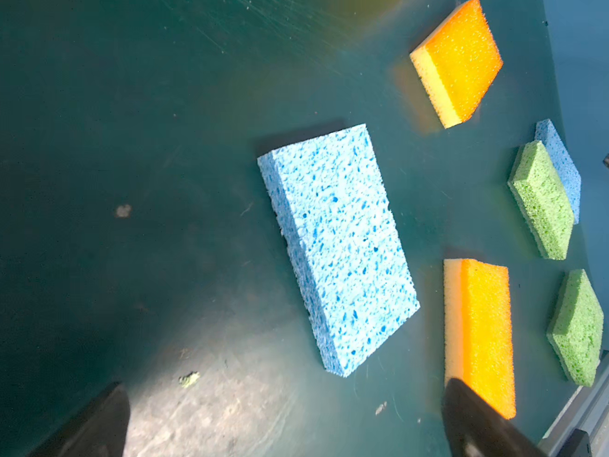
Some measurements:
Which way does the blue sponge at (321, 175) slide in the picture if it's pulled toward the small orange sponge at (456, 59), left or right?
right
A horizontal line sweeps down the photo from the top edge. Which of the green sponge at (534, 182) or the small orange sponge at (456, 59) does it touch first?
the small orange sponge
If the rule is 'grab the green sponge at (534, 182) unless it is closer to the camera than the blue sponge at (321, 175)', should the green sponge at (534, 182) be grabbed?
yes
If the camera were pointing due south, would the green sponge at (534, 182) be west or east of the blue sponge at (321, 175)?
west
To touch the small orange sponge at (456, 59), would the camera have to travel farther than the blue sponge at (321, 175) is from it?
yes
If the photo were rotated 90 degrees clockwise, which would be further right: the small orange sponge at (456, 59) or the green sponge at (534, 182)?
the small orange sponge
